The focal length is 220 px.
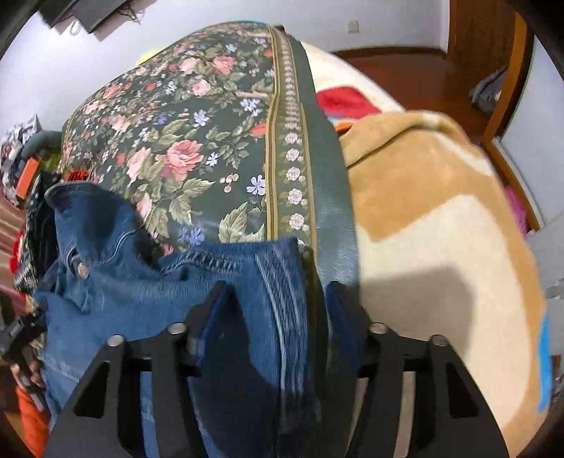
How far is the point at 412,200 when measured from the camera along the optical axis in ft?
0.393

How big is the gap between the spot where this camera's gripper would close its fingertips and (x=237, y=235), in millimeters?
57

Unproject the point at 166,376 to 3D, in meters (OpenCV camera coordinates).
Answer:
(-0.033, 0.044, 0.050)

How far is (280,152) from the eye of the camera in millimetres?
169

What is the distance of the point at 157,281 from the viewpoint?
0.418 ft

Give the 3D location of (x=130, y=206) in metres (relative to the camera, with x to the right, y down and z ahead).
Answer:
(-0.152, -0.028, 0.191)

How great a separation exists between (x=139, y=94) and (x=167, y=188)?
0.411 m

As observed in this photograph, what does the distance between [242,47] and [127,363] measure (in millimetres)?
494

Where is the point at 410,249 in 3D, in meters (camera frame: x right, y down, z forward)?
(0.080, 0.010, 0.110)

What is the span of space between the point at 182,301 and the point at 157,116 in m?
0.257

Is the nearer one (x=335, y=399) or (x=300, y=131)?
(x=335, y=399)

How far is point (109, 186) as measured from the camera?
0.724 ft

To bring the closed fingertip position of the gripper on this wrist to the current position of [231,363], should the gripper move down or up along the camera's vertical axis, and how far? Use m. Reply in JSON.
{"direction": "down", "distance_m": 0.027}

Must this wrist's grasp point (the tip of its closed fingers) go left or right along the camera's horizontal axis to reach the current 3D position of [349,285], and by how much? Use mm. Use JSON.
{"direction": "right", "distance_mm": 41}

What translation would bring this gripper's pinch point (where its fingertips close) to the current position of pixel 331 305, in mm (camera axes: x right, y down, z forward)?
(26, -1, -29)

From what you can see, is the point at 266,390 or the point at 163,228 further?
the point at 163,228

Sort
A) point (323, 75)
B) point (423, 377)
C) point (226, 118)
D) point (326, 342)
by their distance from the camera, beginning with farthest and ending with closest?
point (323, 75)
point (226, 118)
point (326, 342)
point (423, 377)

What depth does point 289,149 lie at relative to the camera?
0.546 ft

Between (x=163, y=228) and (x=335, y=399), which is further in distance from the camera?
(x=163, y=228)

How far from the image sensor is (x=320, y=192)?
0.483 ft

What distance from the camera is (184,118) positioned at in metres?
0.225

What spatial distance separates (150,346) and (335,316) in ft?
0.266

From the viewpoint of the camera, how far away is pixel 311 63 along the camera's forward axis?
0.936ft

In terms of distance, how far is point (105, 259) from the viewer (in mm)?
149

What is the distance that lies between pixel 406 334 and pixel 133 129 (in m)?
0.378

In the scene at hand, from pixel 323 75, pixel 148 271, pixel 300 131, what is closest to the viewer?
pixel 148 271

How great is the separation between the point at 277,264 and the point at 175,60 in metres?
0.482
